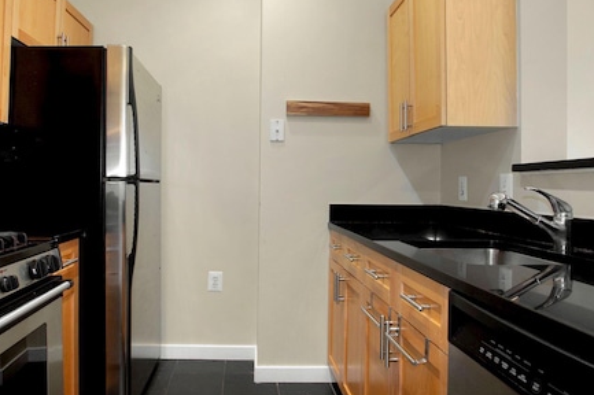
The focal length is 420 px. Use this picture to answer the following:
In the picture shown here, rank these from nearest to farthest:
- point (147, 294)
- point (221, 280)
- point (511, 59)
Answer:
point (511, 59)
point (147, 294)
point (221, 280)

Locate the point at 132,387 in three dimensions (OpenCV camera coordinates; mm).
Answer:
(-772, 886, 1895)

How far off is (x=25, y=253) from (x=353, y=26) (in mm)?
2032

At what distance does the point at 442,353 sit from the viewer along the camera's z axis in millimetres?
1093

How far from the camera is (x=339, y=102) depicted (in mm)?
2414

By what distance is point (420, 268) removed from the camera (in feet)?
3.94

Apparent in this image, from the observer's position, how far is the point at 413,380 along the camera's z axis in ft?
4.15

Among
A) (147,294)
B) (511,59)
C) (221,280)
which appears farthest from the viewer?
(221,280)

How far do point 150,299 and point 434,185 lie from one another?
68.5 inches

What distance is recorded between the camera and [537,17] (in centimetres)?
175

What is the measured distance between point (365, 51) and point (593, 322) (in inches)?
80.2

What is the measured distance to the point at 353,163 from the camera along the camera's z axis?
244cm

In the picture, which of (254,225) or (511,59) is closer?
(511,59)

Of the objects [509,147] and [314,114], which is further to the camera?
[314,114]

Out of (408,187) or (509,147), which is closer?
(509,147)

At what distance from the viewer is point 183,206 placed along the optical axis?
2642 millimetres

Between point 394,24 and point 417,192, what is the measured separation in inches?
37.6

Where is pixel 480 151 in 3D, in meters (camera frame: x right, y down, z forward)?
(0.87, -0.22, 2.07)

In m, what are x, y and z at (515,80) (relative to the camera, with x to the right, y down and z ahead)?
(0.88, -0.48, 1.78)

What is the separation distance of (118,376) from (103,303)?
34 cm

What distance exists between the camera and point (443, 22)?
1.75m

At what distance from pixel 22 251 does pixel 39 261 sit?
84 millimetres

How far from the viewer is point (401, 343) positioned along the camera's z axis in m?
1.36
